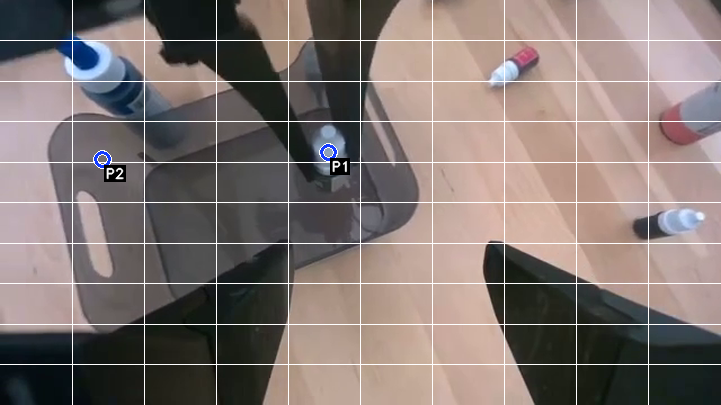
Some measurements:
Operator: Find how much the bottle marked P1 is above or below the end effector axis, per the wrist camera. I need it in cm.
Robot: Up: 1.9 cm.
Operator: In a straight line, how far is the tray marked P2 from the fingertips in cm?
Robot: 22.9 cm.
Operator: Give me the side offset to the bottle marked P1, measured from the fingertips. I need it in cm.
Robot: Left: 2.5 cm.
